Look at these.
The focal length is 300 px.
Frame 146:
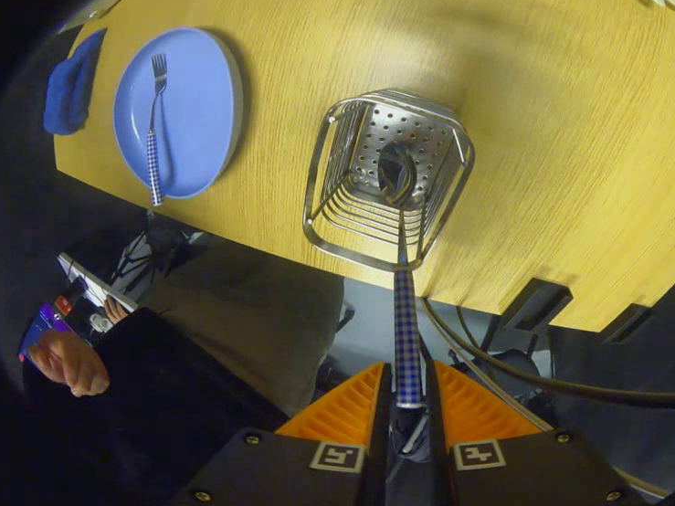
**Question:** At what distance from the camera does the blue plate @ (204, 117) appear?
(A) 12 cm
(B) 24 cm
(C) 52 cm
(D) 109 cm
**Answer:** (B)

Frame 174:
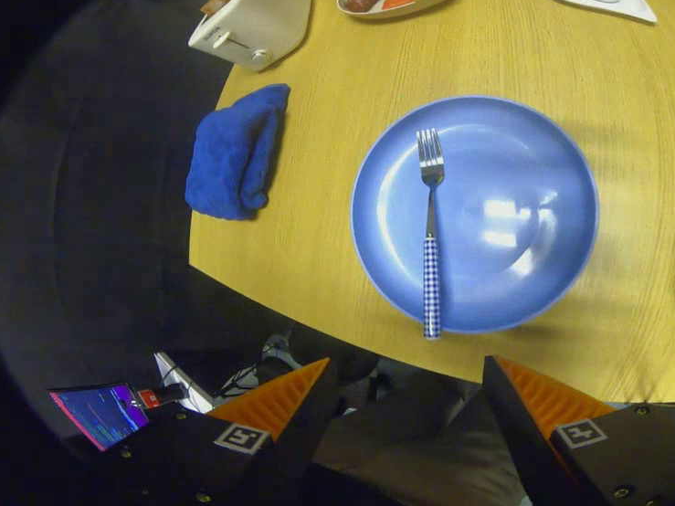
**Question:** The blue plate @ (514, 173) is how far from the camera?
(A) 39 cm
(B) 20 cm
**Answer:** (B)

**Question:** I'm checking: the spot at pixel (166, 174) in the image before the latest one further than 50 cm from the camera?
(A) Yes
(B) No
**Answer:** (B)

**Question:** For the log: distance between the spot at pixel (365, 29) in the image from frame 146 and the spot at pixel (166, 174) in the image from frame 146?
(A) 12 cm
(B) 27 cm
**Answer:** (B)

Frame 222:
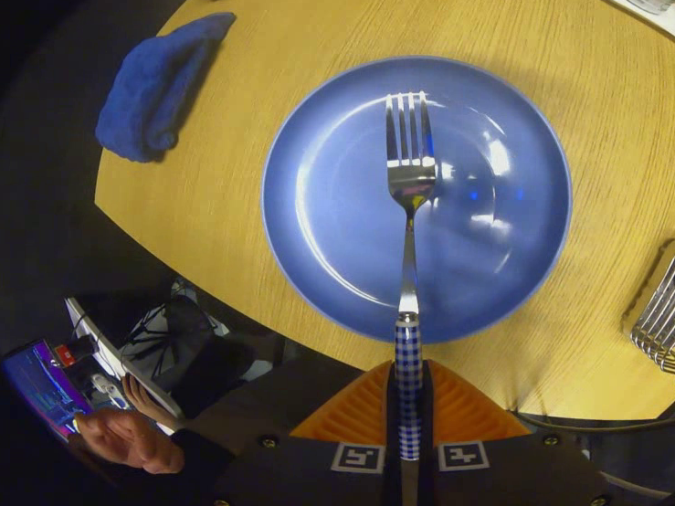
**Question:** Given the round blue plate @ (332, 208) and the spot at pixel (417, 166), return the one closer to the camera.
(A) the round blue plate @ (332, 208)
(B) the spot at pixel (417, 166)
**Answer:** (B)

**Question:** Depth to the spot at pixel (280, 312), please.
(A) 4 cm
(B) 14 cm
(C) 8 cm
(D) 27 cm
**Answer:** (D)

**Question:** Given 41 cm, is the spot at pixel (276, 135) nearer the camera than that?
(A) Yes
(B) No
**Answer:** (A)

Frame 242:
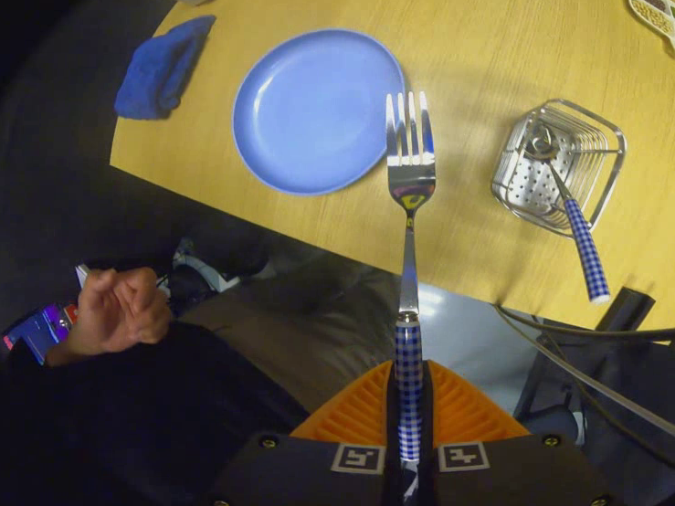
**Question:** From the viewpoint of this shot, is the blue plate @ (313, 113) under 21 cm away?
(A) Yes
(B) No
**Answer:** (B)

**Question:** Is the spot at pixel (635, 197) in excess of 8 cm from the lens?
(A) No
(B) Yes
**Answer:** (B)

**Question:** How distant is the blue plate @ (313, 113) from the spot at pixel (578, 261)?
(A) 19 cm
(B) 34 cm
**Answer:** (B)

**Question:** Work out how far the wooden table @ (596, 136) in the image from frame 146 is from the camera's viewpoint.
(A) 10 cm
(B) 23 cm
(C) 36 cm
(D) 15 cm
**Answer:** (D)

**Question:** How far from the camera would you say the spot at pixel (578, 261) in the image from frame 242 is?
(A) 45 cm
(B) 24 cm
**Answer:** (B)

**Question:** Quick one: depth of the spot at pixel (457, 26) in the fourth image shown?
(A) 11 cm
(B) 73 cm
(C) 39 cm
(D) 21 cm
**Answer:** (D)

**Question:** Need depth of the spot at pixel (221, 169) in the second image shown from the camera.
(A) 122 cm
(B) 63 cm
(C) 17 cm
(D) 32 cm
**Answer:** (D)

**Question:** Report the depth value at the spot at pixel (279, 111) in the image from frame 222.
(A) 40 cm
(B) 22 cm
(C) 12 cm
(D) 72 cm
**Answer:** (B)

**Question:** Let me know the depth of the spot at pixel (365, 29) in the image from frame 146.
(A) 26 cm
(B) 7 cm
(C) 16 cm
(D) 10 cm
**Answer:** (C)

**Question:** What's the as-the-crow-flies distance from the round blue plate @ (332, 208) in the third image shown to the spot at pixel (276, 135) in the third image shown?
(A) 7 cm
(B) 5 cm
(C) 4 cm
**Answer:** (A)

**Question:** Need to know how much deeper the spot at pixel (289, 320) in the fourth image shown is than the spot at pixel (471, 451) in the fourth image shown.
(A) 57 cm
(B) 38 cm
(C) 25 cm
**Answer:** (B)

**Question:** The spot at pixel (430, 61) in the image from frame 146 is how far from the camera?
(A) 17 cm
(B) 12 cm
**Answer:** (A)

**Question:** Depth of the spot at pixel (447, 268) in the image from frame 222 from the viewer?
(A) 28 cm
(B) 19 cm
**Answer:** (B)

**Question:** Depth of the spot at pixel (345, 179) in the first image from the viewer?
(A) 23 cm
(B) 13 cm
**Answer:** (A)

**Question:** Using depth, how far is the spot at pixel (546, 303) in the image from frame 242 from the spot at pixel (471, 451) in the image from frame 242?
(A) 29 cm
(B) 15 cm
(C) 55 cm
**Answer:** (A)

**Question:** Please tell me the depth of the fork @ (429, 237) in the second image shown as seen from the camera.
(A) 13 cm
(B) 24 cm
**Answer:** (B)

